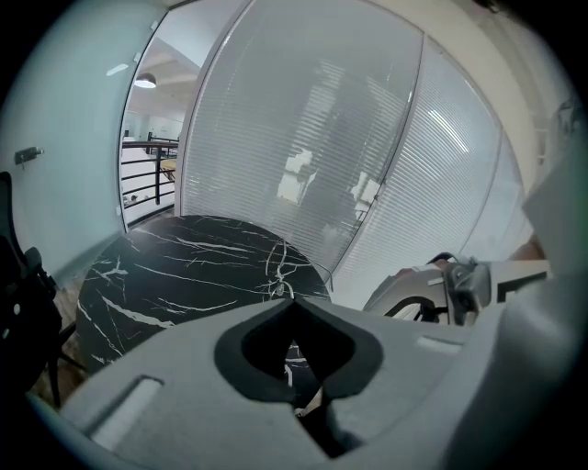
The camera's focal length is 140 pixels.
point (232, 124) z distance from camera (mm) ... 569
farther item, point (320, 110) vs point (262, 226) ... point (262, 226)
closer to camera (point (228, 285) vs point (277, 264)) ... point (228, 285)
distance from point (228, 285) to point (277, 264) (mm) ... 207
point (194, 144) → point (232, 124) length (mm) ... 259
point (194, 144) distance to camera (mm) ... 606
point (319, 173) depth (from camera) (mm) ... 662
